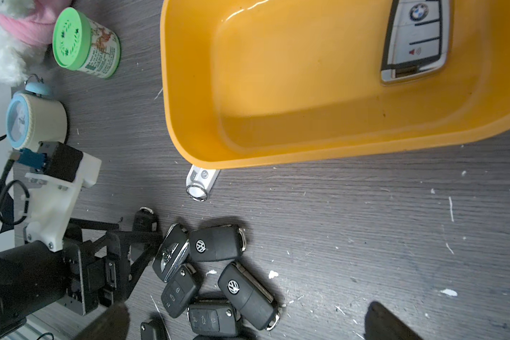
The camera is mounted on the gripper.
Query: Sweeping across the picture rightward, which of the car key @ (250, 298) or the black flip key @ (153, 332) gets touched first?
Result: The black flip key
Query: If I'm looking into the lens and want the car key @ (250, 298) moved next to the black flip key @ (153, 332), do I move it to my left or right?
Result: Right
